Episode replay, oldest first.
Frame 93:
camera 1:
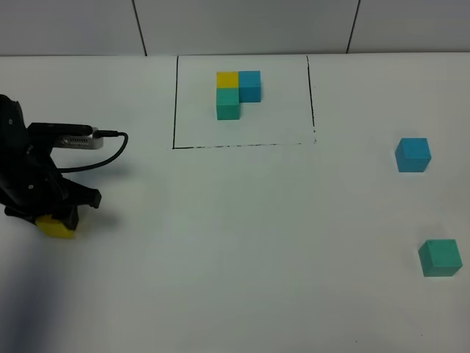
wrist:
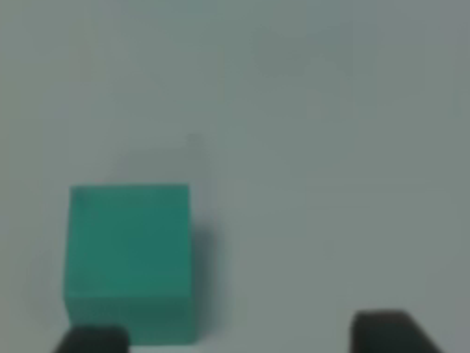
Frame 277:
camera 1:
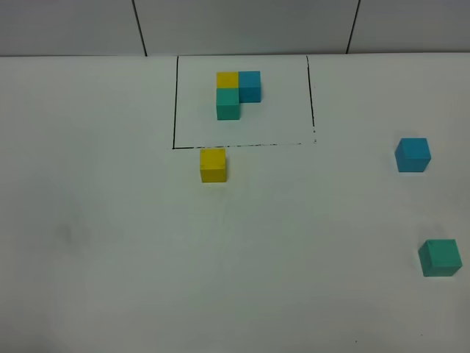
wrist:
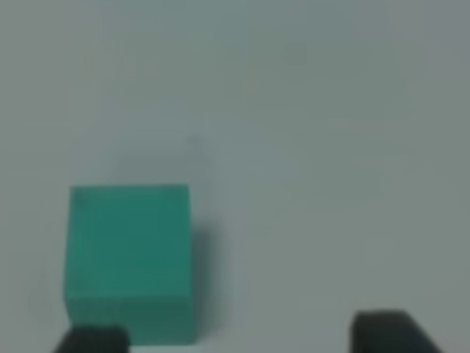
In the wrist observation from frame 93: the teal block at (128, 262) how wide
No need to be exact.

Around 41 mm

